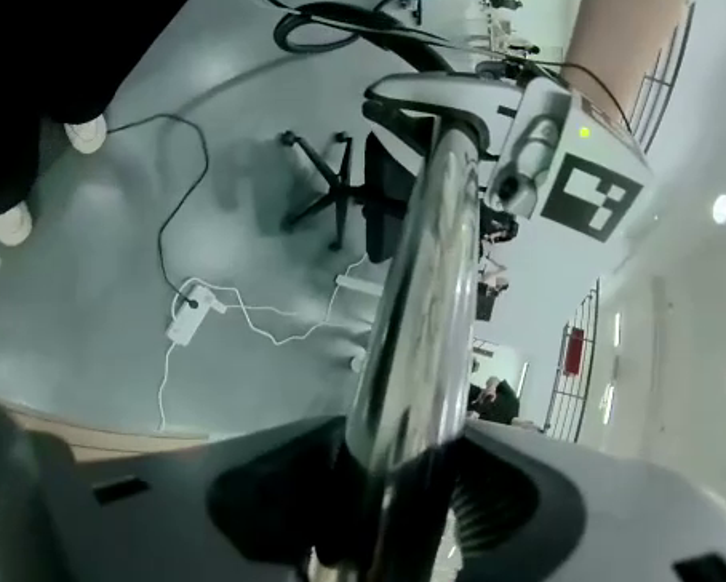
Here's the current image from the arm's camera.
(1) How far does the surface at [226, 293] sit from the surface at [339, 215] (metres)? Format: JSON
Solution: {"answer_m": 0.7}
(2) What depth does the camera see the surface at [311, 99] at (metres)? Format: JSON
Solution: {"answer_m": 1.1}
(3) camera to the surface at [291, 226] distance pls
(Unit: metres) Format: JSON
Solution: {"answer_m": 1.2}
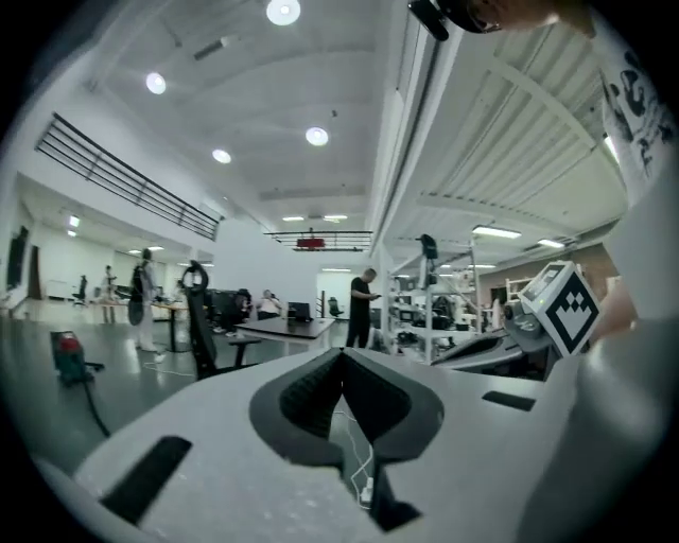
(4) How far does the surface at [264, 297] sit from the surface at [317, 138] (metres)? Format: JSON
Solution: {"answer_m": 4.4}
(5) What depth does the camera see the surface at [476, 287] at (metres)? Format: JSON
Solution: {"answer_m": 1.4}
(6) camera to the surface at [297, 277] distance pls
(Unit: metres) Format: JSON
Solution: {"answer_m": 4.7}
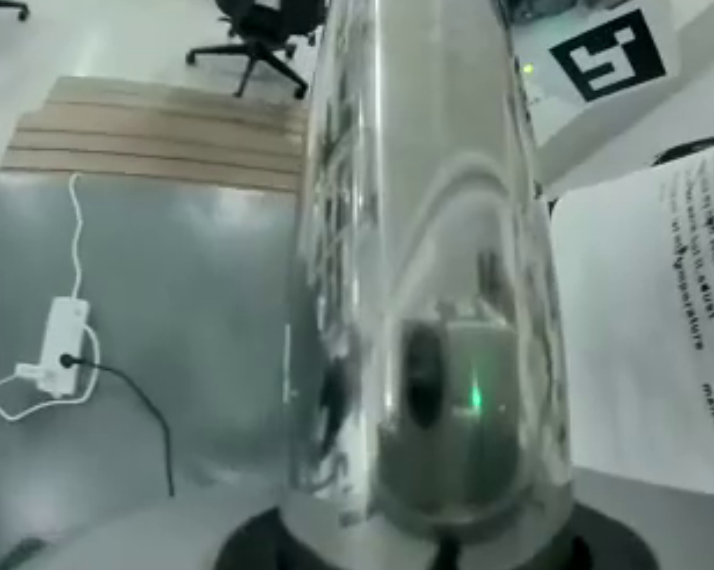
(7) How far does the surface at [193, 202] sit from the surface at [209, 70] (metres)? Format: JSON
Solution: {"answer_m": 1.1}
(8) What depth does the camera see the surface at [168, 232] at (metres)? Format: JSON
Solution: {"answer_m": 1.0}
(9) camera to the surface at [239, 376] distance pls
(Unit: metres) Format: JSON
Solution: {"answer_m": 0.9}
